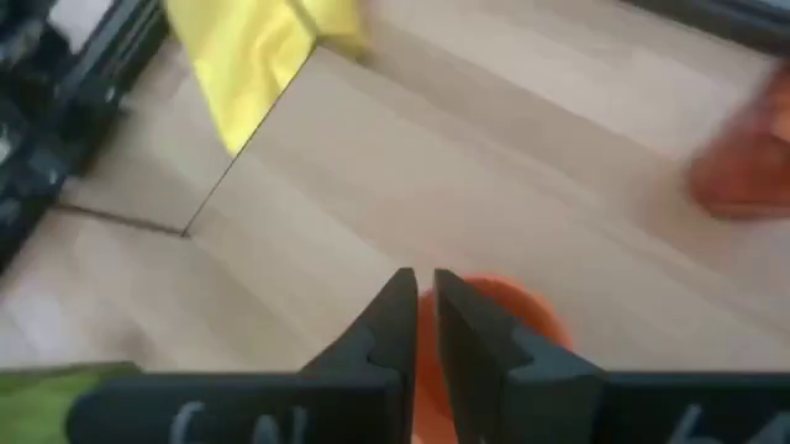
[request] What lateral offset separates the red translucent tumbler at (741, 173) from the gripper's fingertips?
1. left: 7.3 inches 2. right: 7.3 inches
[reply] 2
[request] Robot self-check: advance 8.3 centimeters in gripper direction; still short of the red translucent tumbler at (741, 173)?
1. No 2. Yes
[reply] 2
